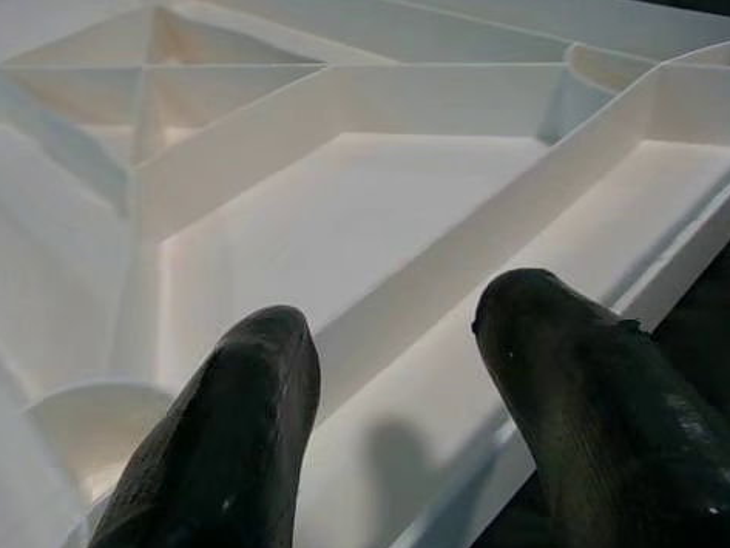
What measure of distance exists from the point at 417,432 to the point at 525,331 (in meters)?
0.073

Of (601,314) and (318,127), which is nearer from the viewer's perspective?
(601,314)

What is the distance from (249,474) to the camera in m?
0.064

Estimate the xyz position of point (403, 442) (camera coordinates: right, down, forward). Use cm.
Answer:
(0.9, 4.0, 15.3)

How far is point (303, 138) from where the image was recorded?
0.246m

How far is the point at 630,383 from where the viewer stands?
69 millimetres

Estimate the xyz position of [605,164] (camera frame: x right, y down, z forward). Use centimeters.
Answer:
(7.9, -3.6, 20.8)

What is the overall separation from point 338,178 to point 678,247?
0.118 metres

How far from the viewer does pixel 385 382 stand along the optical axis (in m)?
0.165

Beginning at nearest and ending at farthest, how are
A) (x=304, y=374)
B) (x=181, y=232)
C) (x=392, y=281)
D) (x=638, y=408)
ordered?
(x=638, y=408) → (x=304, y=374) → (x=392, y=281) → (x=181, y=232)

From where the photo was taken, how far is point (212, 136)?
218 millimetres

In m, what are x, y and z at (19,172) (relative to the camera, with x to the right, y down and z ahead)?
(-0.147, -0.043, 0.260)

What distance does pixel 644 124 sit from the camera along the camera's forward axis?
0.217 m

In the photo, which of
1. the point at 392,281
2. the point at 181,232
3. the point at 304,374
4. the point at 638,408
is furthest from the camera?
the point at 181,232

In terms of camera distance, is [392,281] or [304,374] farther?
[392,281]

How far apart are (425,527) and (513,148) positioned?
153mm

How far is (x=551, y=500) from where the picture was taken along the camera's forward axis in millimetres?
79

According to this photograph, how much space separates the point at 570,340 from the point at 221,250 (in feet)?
0.502

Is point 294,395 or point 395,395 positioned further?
point 395,395

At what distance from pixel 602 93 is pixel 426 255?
0.099 metres

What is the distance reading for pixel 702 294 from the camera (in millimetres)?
179

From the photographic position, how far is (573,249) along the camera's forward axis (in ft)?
0.625
